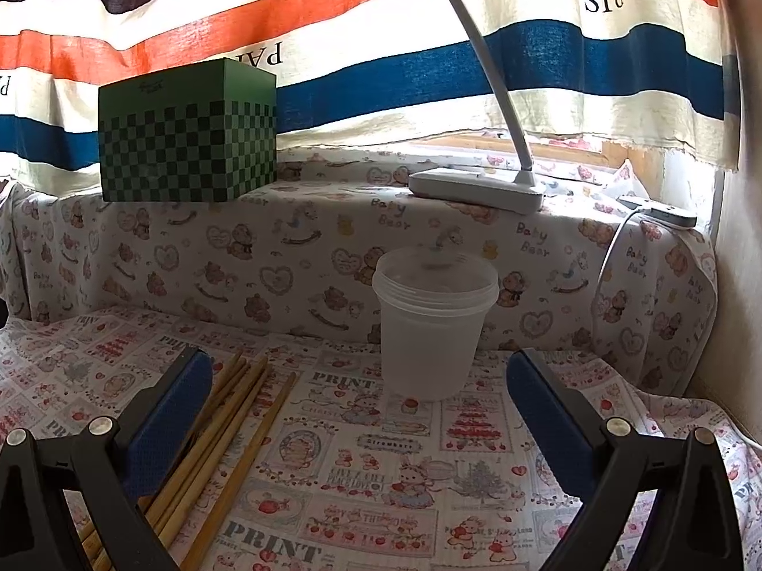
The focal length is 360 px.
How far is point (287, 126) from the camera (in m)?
0.42
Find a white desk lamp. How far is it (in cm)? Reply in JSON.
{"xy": [519, 195], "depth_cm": 28.4}
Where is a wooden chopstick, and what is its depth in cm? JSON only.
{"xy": [210, 526], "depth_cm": 13.8}
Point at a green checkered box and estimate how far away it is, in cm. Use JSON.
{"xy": [188, 133], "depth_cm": 28.7}
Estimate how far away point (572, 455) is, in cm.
6.1
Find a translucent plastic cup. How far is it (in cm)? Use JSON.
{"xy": [435, 297], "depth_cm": 22.8}
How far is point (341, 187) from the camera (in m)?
0.38
